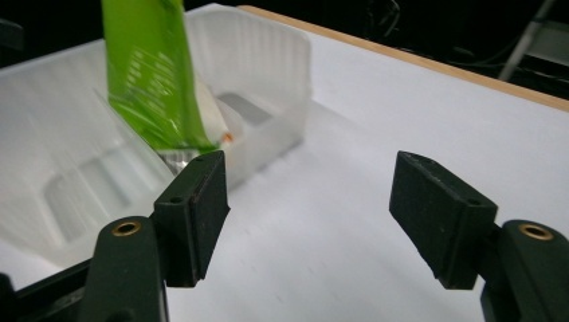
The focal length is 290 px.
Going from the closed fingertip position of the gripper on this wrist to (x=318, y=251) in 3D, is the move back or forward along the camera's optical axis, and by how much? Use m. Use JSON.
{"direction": "forward", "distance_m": 0.089}

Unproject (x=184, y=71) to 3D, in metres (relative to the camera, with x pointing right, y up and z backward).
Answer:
(-0.059, 0.053, -0.174)

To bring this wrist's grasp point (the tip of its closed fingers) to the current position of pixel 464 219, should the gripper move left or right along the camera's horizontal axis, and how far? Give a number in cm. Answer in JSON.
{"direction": "right", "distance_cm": 3.4}

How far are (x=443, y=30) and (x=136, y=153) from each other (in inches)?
63.79

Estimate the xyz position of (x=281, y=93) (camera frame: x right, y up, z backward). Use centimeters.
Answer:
(-0.3, 6.7, -28.8)

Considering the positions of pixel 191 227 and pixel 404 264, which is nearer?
pixel 191 227

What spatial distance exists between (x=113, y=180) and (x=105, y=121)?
5.5 centimetres

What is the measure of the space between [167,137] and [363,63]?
287 mm

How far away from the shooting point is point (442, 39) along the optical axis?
1.459 meters

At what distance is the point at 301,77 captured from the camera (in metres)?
0.259

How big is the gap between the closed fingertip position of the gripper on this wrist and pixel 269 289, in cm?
10.6

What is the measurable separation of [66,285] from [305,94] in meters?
0.208

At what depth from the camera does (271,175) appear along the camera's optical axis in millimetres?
251

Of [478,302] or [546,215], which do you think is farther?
[546,215]

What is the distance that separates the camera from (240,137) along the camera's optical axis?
209mm

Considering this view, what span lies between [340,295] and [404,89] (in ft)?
0.837

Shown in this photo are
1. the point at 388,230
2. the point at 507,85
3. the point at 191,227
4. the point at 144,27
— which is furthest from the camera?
the point at 507,85

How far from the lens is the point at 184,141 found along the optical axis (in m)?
0.195

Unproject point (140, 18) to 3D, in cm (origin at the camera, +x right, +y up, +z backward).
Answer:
(-8.6, 8.5, -17.3)

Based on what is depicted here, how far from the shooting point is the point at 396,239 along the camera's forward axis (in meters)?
0.206

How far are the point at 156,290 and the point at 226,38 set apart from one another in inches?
11.58

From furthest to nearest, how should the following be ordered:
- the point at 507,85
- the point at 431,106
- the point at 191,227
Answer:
1. the point at 507,85
2. the point at 431,106
3. the point at 191,227

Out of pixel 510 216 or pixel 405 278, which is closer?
pixel 405 278

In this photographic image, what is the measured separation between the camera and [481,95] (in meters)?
0.328

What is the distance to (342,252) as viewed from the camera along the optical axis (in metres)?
0.201

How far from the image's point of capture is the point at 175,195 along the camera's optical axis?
0.073 m

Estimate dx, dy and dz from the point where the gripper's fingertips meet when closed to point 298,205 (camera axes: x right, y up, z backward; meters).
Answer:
(0.003, -0.029, -0.116)
